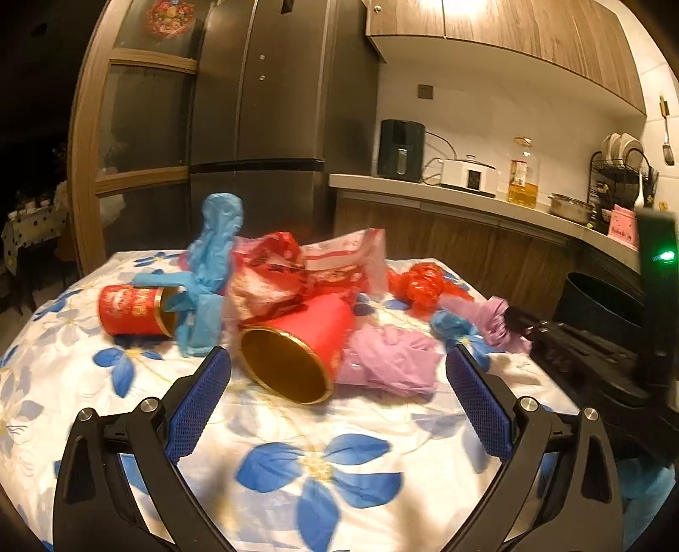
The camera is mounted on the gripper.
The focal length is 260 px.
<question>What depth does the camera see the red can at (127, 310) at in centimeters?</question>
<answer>~18.2 cm</answer>
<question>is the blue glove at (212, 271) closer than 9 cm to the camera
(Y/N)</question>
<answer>N</answer>
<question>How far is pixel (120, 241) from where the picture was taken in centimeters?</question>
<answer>~88.1 cm</answer>
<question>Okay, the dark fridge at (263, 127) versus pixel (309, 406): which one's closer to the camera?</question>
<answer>pixel (309, 406)</answer>
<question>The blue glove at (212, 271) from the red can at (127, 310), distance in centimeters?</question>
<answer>~9.5 cm</answer>
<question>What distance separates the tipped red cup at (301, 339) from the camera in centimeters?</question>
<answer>~16.5 cm</answer>
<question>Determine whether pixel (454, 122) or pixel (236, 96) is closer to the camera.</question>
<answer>pixel (236, 96)</answer>
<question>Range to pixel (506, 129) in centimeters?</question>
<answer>~102.0 cm</answer>
